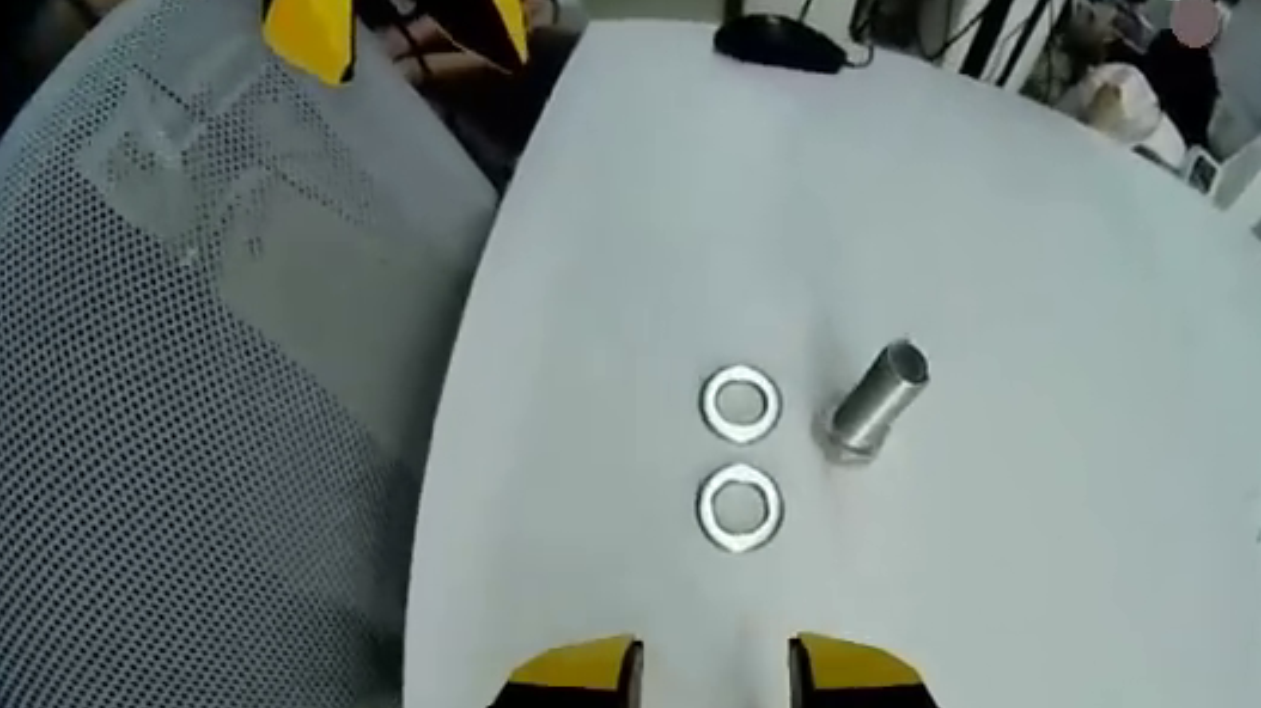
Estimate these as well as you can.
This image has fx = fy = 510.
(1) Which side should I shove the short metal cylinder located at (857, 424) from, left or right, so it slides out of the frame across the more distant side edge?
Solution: right
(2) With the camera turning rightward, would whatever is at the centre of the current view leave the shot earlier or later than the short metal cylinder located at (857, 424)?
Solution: earlier
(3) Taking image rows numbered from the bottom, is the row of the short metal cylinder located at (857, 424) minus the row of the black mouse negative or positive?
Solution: negative
